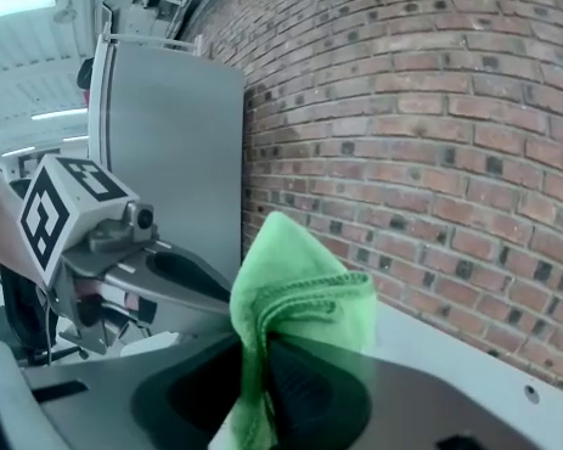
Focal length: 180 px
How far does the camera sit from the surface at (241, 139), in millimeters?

726 millimeters

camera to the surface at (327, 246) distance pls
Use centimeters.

60 centimeters

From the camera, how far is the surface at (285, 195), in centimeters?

70 centimeters

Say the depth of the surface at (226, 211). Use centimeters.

76 centimeters

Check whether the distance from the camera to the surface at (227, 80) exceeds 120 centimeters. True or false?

False

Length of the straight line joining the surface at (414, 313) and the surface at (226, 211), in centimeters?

75 centimeters

